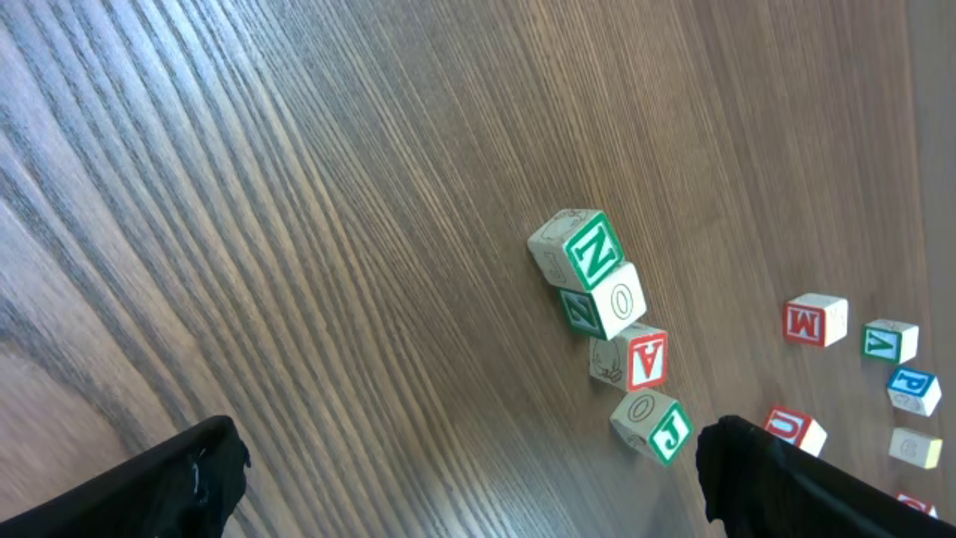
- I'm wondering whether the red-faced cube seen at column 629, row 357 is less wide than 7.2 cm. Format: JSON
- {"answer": true}
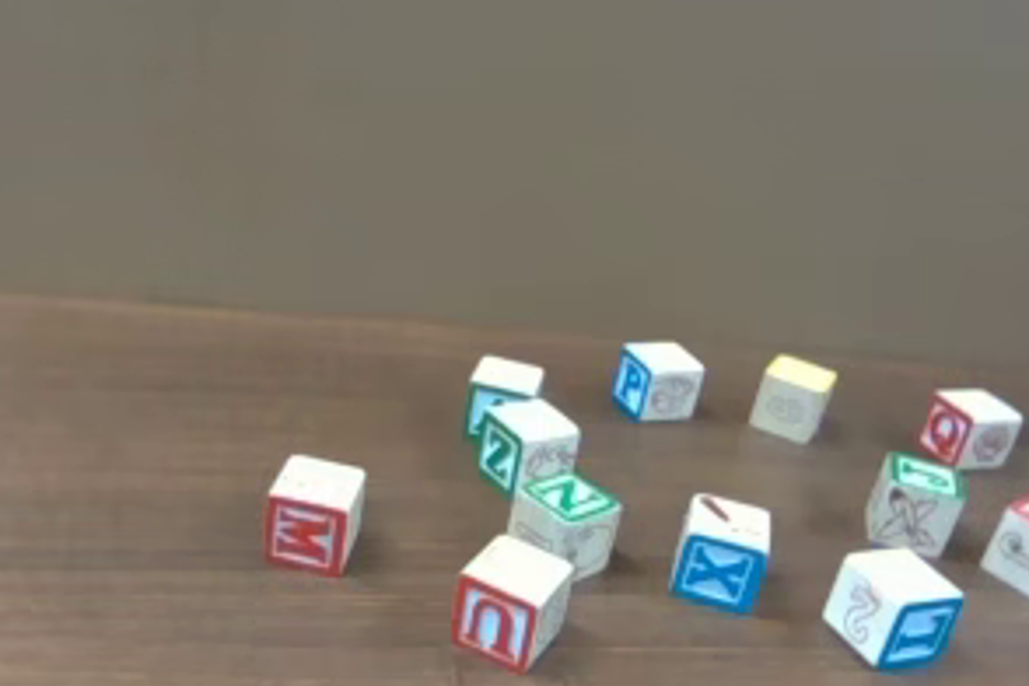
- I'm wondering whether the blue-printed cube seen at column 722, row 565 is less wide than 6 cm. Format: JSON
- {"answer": true}
